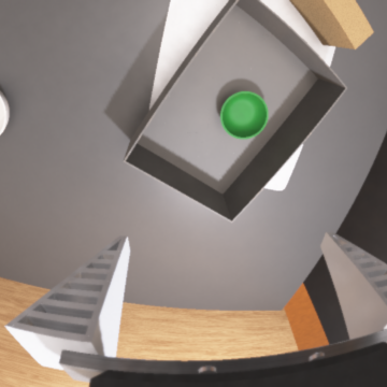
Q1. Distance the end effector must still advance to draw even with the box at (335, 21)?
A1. 24.3 centimetres along the approach axis.

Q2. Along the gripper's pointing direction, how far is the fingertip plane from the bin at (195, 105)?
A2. Still 31.4 centimetres.

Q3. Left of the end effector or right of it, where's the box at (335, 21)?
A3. Right, that's it.

